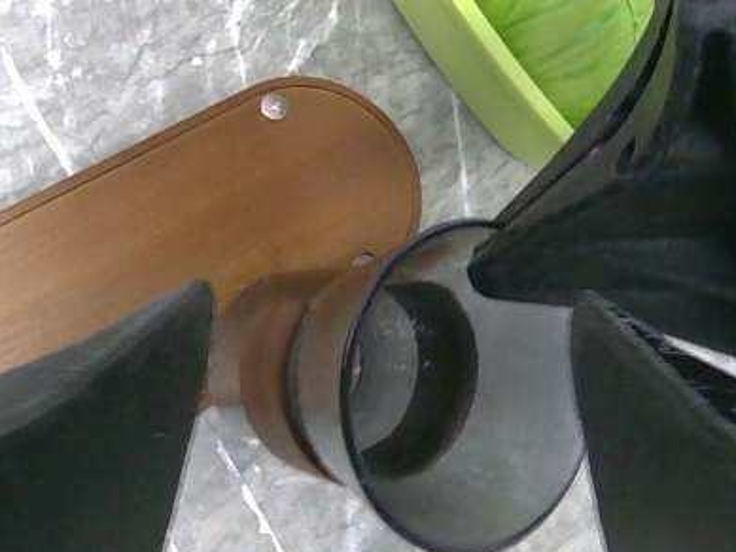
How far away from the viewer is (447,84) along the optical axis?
14.49 inches

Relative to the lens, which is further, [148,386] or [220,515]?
[220,515]

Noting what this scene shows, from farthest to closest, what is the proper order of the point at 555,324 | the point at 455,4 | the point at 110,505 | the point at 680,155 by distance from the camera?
the point at 455,4, the point at 555,324, the point at 680,155, the point at 110,505

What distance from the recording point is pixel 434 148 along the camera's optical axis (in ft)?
1.189

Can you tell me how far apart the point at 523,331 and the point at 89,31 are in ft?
0.727

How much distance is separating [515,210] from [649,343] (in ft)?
0.278

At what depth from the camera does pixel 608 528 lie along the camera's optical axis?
0.119m

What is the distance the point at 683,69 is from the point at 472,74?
22.2 centimetres

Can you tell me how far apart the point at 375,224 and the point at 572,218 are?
0.163 meters

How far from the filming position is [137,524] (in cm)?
11.7

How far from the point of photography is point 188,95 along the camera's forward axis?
32.4 centimetres

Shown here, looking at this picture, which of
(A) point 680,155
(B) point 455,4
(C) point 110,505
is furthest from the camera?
(B) point 455,4

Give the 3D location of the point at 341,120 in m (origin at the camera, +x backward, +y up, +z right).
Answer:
(-0.319, 0.068, -0.011)

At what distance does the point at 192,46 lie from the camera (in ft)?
1.072

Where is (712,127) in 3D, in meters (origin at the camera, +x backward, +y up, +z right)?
(-0.123, 0.026, 0.060)

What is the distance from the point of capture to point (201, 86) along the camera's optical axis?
12.85 inches

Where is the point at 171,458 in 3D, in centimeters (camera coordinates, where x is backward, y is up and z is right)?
(-13.2, -3.1, -3.3)

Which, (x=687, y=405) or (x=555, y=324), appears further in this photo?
(x=555, y=324)

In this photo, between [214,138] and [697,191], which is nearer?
[697,191]

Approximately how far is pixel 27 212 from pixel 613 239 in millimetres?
211

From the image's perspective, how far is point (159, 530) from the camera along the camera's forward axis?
0.419ft

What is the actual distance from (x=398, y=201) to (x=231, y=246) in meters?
0.075

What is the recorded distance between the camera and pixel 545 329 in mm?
221
